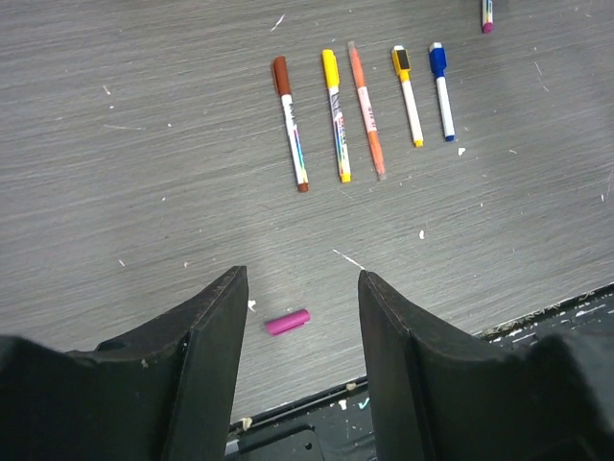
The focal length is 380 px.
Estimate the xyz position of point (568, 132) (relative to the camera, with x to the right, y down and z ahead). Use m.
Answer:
(0.309, -0.118, 0.440)

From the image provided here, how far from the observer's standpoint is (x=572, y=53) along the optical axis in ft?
1.495

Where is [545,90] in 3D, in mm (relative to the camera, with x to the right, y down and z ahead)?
(283, -168, 442)

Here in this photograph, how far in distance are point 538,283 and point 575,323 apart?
0.197 ft

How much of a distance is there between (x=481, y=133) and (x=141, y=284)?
38.9cm

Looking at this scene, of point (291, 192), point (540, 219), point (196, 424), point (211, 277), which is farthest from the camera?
point (540, 219)

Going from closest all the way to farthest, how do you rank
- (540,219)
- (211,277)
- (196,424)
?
(196,424), (211,277), (540,219)

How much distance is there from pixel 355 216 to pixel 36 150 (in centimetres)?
30.5

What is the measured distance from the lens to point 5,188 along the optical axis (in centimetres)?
33.1

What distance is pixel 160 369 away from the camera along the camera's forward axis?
6.1 centimetres

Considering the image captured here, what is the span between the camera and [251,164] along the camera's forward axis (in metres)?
0.372

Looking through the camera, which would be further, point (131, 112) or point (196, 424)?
point (131, 112)

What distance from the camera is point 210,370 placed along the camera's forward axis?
0.297 feet

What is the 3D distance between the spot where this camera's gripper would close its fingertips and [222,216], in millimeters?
228

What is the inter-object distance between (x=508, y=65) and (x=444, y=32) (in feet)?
0.285

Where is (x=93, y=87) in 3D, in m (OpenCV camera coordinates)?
(-0.204, -0.138, 0.355)

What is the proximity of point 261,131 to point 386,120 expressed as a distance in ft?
0.440

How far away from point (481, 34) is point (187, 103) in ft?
1.134

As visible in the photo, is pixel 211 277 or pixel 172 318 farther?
pixel 211 277

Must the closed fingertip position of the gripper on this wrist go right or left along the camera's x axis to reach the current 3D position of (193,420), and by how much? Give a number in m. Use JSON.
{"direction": "left", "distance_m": 0.022}

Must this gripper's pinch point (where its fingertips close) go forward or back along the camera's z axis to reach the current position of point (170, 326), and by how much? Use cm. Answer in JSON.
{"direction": "back", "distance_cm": 6.3}

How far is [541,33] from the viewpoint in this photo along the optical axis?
1.482ft

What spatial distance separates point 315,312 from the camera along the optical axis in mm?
364

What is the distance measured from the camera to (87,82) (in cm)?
35.5

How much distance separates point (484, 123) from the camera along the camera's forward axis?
42.2 centimetres

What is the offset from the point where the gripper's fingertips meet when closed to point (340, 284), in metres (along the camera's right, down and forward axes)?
(0.035, 0.035, 0.222)
